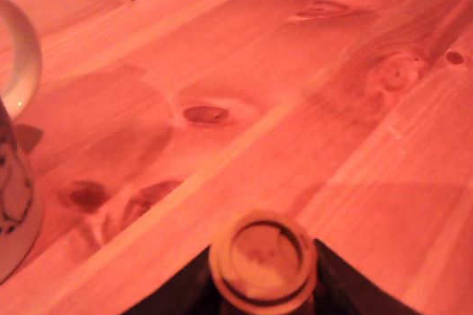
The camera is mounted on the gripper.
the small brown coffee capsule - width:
28 millimeters.
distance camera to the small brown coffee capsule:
109 millimeters.
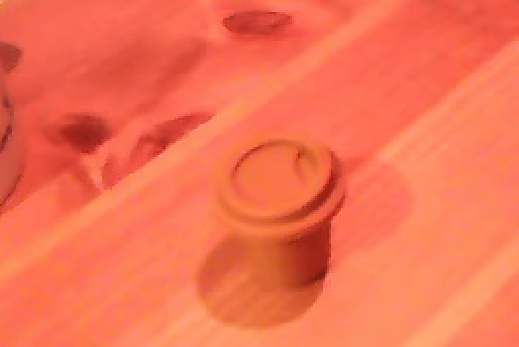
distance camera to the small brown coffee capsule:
194 millimeters.
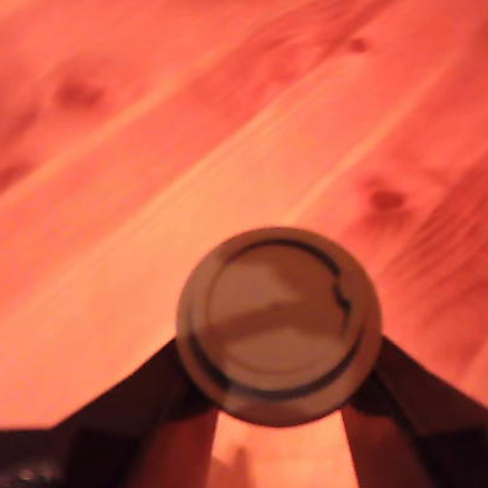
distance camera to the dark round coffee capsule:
94 millimeters.
